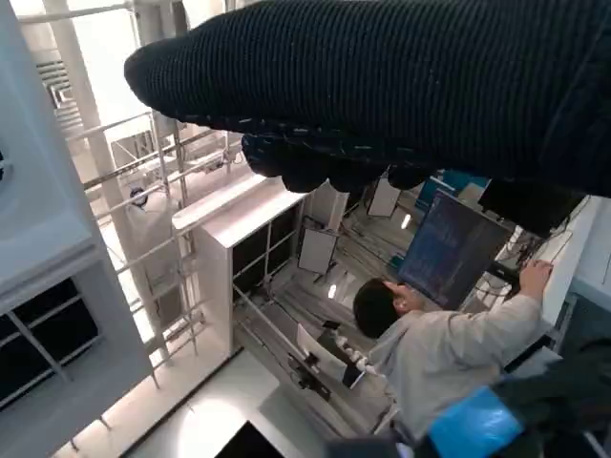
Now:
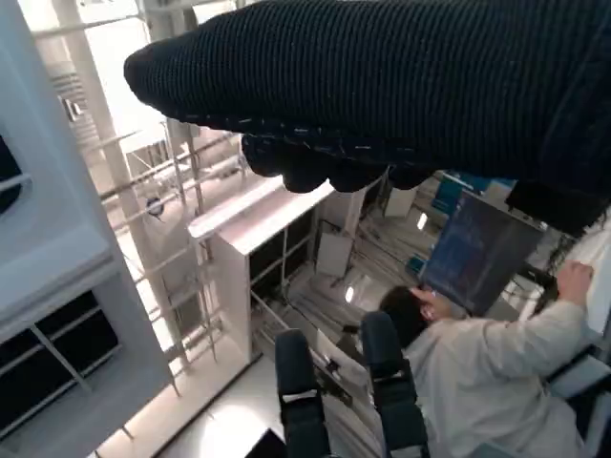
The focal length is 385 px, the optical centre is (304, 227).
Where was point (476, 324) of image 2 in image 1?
[443, 316]
